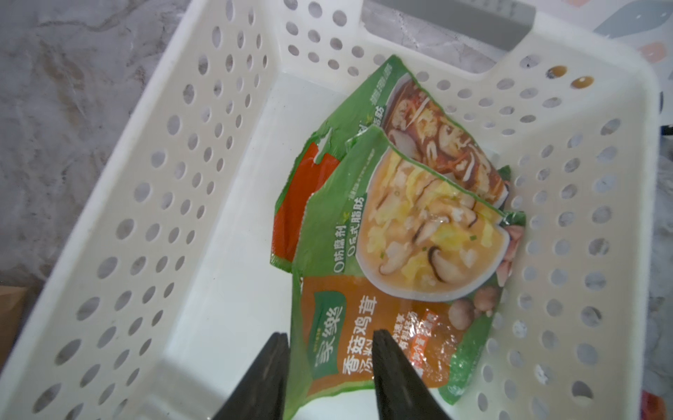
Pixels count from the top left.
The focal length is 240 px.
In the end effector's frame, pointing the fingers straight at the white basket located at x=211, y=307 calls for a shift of 79 mm to the left and 35 mm down.
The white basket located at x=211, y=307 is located 99 mm from the end effector's fingertips.
